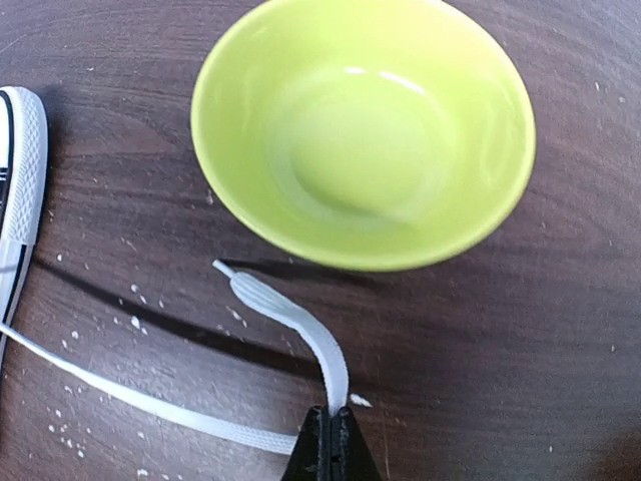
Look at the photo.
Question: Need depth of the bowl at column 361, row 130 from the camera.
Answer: 14.0 centimeters

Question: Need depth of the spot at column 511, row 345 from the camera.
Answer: 12.9 centimeters

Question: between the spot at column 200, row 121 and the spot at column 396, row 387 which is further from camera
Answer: the spot at column 396, row 387

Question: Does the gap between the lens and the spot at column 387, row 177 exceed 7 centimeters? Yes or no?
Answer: yes

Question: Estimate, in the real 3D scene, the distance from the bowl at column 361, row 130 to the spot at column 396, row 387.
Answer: 10.8 centimeters

